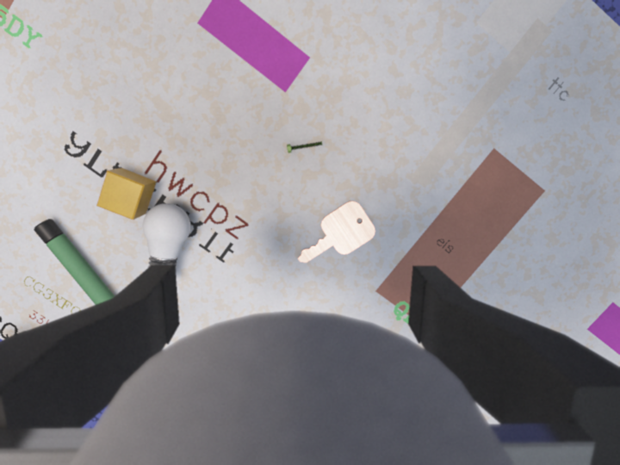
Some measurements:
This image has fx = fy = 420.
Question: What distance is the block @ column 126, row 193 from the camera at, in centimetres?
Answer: 24.2 centimetres

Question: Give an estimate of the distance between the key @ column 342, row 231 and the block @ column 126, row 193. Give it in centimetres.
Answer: 13.0 centimetres

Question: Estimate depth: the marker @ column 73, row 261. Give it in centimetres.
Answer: 26.2 centimetres

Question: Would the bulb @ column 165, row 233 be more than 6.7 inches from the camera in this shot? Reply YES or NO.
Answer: YES

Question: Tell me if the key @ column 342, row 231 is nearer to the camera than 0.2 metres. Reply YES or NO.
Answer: NO

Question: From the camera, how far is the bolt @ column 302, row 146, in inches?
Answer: 10.1 inches

